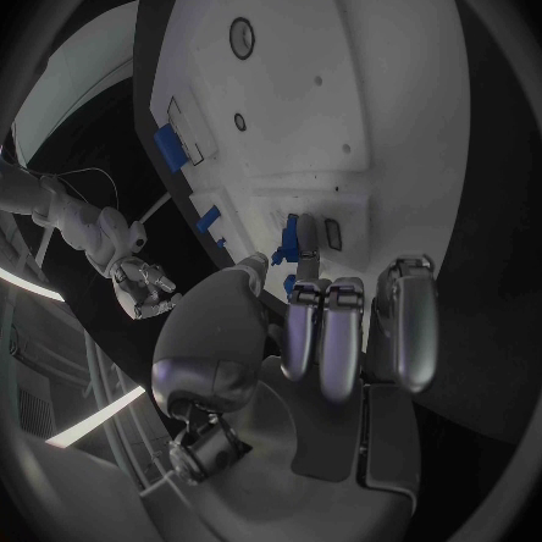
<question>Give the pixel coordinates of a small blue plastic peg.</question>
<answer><292, 237></answer>
